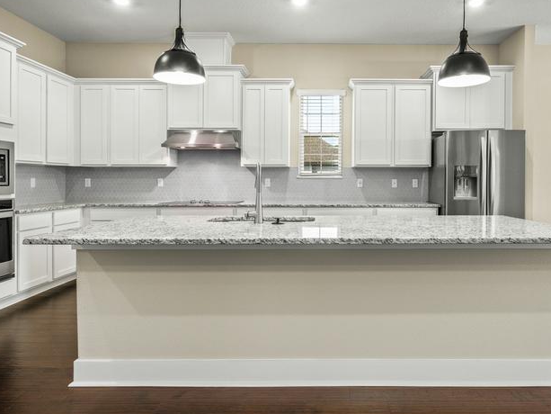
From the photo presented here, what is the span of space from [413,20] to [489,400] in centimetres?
399

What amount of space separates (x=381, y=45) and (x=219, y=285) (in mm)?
4384

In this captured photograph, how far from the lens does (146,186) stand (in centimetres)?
576

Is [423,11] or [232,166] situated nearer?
[423,11]

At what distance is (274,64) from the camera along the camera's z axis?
553cm

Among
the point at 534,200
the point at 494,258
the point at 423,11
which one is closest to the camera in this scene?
the point at 494,258

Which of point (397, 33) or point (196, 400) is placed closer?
point (196, 400)

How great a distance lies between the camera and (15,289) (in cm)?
413

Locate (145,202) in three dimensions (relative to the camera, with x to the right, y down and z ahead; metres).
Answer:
(-1.74, -0.08, 5.68)

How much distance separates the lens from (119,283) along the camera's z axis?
2.49 meters

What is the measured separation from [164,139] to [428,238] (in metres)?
4.20

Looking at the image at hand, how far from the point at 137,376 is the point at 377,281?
1.50 meters

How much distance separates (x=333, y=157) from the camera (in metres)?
5.56

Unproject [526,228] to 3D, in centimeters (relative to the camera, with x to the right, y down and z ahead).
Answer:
(146, 12, 228)

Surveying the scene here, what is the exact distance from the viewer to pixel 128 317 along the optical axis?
98.8 inches

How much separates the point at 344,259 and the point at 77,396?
5.47ft

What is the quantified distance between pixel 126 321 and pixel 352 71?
4342mm

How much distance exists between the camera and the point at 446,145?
183 inches

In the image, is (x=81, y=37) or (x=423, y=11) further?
(x=81, y=37)

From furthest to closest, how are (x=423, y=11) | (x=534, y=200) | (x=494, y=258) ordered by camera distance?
(x=534, y=200) > (x=423, y=11) > (x=494, y=258)

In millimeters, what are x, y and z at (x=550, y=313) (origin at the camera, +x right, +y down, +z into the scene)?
(1617, 623, 2324)

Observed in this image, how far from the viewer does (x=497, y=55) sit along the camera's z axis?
5282 mm

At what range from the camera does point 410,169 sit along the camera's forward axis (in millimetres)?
5451
